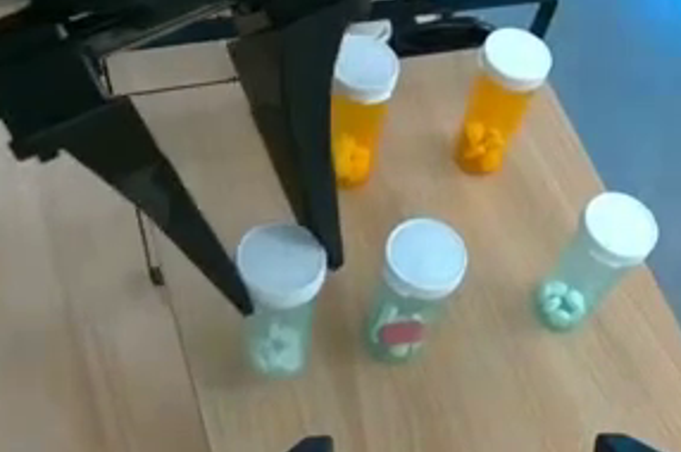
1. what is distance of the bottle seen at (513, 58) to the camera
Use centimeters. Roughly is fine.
Roughly 29 centimeters.
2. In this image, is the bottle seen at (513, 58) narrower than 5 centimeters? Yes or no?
Yes
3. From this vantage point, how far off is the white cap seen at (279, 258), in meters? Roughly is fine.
Around 0.23 meters.
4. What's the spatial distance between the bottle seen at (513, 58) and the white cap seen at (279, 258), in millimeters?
That's roughly 130 millimeters.
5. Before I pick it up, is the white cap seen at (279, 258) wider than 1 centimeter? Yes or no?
Yes
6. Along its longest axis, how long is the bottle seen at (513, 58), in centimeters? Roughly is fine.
Looks like 6 centimeters.
